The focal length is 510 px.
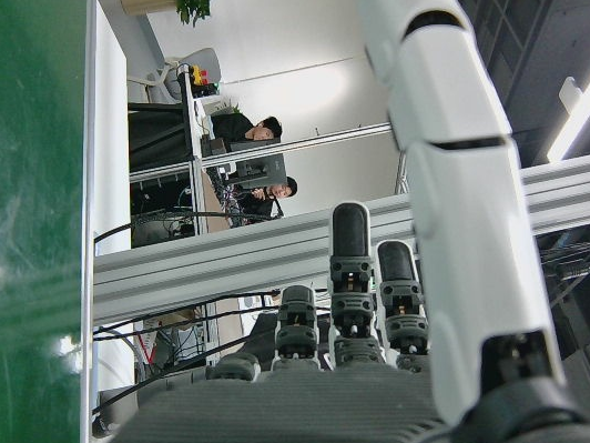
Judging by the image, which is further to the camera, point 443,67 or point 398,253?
point 398,253

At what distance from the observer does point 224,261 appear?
484 mm

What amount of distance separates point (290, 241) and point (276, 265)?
0.088ft

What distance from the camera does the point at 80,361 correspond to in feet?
0.999

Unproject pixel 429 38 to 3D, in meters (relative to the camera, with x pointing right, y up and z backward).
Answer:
(0.023, 0.032, -0.090)

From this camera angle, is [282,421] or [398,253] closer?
[282,421]

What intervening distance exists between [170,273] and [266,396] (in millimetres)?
401

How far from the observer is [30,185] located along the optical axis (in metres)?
0.285

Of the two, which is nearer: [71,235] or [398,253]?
[398,253]

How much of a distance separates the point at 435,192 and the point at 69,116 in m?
0.345

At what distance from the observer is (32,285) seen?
10.46 inches

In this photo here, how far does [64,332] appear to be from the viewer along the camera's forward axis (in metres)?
0.291

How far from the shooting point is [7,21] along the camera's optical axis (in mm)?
297

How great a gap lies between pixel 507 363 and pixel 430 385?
0.100 ft

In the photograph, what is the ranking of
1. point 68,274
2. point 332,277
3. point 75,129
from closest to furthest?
1. point 332,277
2. point 68,274
3. point 75,129

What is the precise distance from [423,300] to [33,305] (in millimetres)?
193

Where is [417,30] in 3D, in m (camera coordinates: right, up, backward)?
(0.022, 0.034, -0.091)

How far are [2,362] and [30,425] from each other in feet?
0.116

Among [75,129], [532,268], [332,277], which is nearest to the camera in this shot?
[532,268]

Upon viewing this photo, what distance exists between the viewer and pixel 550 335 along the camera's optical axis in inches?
2.96

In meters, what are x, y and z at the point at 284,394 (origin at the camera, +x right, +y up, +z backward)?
(-0.002, -0.034, -0.099)

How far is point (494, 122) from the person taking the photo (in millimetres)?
83

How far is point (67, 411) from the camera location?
0.275m
